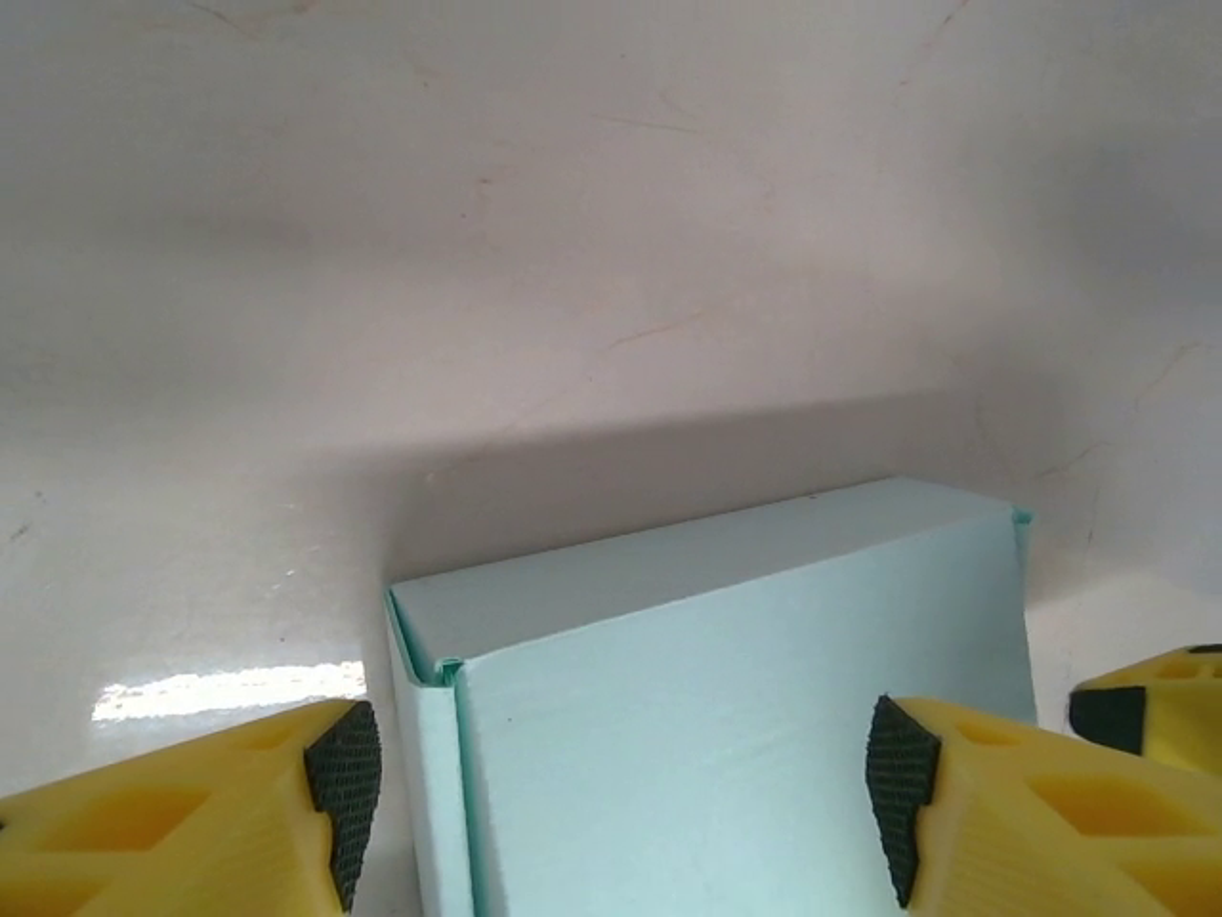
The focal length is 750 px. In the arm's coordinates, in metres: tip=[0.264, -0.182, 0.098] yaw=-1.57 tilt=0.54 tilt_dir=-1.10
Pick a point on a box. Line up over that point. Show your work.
Box: at (726, 709)
Spot straight below the gripper: (447, 549)
Gap right in the picture ~ 0.043 m
Gap up in the picture ~ -0.028 m
Picture right, in the arm's axes = (cos(yaw), sin(yaw)) = (cos(-1.57), sin(-1.57)) = (0.001, -1.000)
Picture up, in the arm's axes = (-sin(yaw), cos(yaw)) = (1.000, 0.001)
Move = gap right * picture right + gap up * picture up = 0.043 * (0.001, -1.000) + (-0.028) * (1.000, 0.001) = (-0.028, -0.043) m
Goal = tip + move = (0.264, -0.182) + (-0.028, -0.043) = (0.236, -0.225) m
Length of the move = sqrt((-0.028)**2 + (-0.043)**2) = 0.051 m
Lined up to begin with (within 0.02 m)? 0.051 >= 0.02, so no
